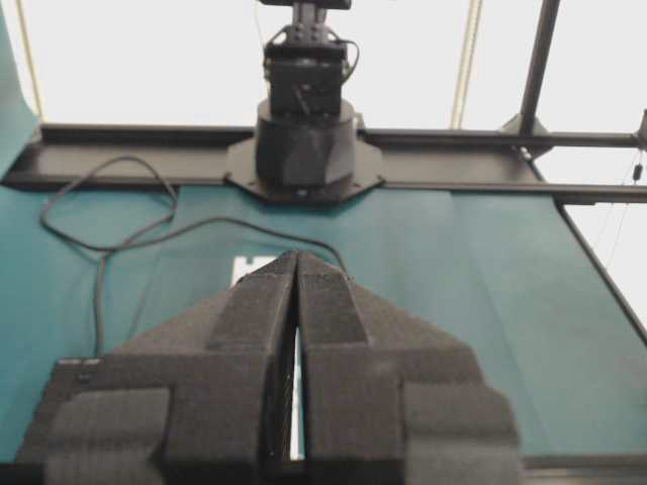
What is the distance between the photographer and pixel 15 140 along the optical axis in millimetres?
849

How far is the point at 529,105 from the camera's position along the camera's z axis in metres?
0.919

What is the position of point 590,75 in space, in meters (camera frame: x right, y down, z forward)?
(0.519, -0.303, 1.188)

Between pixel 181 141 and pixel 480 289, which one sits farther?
pixel 181 141

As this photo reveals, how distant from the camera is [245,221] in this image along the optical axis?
725 millimetres

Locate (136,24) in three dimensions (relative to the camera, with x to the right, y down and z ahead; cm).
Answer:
(-32.7, -40.2, 120.8)

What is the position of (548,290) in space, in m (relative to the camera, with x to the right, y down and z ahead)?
(0.238, 0.052, 0.645)

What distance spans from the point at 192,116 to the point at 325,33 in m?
0.651

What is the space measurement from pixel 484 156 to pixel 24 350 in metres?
0.635

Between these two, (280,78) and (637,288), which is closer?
(637,288)

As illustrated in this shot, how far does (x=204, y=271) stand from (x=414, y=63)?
2.565 ft

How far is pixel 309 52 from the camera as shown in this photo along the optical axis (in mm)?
707

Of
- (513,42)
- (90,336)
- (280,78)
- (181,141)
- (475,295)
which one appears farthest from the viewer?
(513,42)

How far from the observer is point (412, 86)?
4.239ft

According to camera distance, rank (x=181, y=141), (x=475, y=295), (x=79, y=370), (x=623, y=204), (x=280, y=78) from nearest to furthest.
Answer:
(x=79, y=370) < (x=475, y=295) < (x=280, y=78) < (x=623, y=204) < (x=181, y=141)

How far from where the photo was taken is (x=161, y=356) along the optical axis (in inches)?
3.26

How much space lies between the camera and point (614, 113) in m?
1.212

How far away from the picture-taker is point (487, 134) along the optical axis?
92.6 cm

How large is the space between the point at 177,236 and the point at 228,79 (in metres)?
0.635

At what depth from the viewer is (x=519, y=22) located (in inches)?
47.88

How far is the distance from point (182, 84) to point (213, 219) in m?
0.623

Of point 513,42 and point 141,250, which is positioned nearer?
point 141,250
